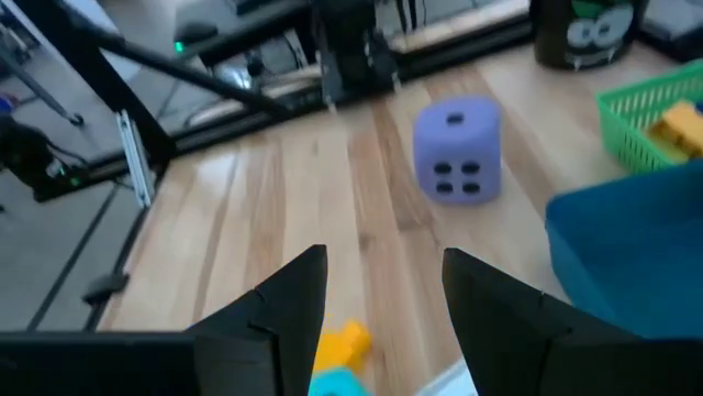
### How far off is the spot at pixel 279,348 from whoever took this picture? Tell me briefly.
Its depth is about 6.1 cm.

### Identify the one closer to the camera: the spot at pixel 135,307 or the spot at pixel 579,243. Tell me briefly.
The spot at pixel 579,243 is closer.

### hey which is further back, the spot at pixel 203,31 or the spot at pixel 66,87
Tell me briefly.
The spot at pixel 66,87 is the farther one.

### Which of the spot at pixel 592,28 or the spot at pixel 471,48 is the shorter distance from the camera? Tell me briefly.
It looks like the spot at pixel 592,28 is nearer.

